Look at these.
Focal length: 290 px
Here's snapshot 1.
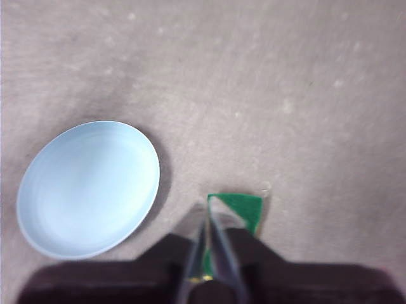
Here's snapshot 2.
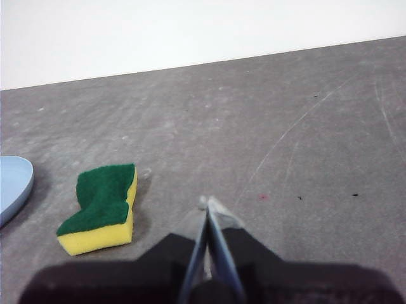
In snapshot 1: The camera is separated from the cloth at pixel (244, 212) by 343 millimeters.
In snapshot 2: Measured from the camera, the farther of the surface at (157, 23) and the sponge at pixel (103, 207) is the surface at (157, 23).
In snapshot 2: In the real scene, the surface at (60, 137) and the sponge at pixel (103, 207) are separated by 302 millimeters, point to point.
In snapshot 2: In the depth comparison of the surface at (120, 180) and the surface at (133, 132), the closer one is the surface at (120, 180).
